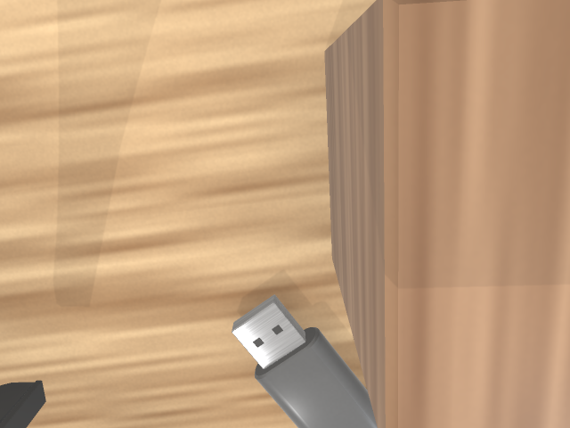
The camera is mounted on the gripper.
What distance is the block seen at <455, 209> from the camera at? 1.6 in.
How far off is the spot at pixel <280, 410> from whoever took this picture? 4.6 in.
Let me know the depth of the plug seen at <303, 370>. 4.1 in.
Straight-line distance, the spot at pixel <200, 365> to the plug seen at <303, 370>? 1.0 in.
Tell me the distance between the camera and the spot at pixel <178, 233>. 4.1 in.
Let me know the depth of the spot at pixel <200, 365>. 4.4 in.
